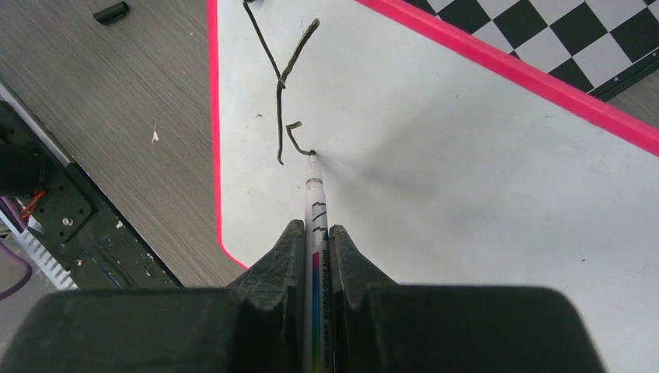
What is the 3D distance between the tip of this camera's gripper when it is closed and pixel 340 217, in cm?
6.8

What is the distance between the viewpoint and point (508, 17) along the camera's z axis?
0.316 m

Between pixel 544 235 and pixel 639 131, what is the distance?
0.059 meters

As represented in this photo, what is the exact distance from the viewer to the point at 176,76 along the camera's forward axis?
394 mm

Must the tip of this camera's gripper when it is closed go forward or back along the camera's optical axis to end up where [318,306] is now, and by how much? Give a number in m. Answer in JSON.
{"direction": "back", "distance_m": 0.051}

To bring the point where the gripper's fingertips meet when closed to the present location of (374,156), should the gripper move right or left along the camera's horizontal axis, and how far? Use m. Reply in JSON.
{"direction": "right", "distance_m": 0.028}

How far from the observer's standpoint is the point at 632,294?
15.0 centimetres

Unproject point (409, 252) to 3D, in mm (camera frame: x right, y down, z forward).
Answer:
(52, 38, 206)

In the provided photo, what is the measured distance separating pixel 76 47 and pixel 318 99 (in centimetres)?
41.9

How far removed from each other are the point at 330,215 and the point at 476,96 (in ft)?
0.389

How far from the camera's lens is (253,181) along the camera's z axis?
23.7 centimetres

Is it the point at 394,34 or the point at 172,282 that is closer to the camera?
the point at 394,34

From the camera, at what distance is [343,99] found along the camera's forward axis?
0.156 meters

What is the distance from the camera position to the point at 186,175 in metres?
0.395

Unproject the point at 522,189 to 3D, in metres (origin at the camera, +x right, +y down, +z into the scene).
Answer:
(0.085, 0.000, 0.143)

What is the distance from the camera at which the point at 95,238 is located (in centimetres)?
41.5

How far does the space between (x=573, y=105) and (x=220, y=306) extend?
12.9 centimetres

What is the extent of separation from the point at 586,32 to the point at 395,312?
39.0 centimetres

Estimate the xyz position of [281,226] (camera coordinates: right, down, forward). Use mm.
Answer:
(-34, 27, 259)

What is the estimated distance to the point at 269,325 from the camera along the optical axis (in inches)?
1.97

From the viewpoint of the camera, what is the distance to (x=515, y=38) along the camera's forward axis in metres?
0.315

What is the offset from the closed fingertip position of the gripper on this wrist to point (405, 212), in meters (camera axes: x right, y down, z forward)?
(0.047, -0.006, 0.037)

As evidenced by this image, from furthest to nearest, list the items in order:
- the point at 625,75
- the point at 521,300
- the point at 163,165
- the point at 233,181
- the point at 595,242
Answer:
the point at 163,165 > the point at 625,75 > the point at 233,181 > the point at 595,242 > the point at 521,300

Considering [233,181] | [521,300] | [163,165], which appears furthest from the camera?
[163,165]

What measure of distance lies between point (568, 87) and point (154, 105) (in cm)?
41.2

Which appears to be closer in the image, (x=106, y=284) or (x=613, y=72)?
(x=613, y=72)
